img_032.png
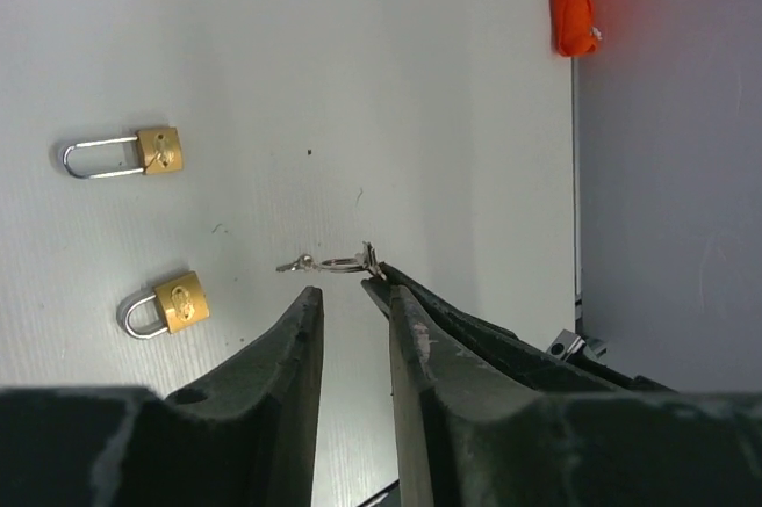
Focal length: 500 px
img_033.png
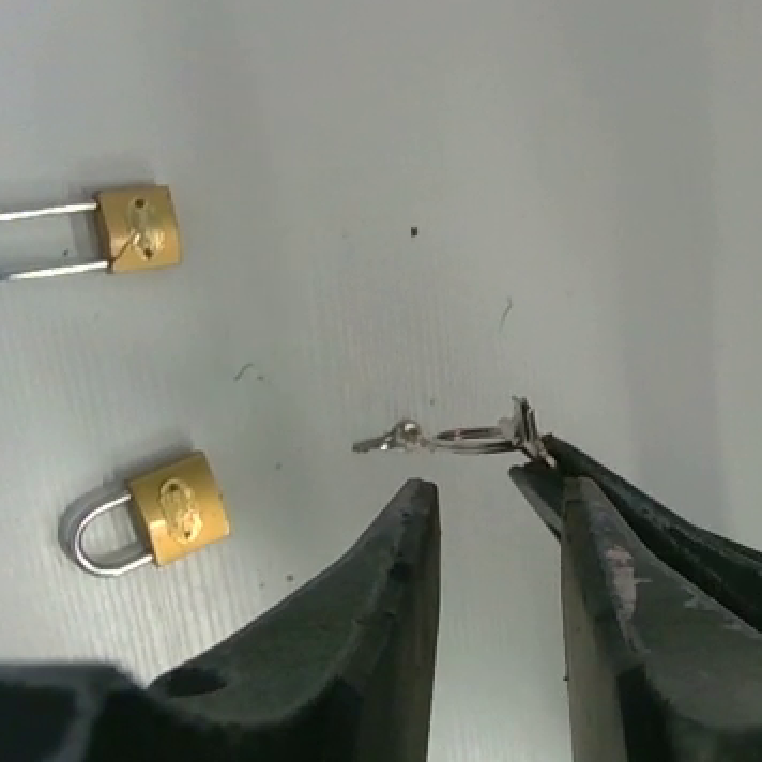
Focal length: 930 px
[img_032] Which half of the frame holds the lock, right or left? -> left
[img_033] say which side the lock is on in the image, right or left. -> left
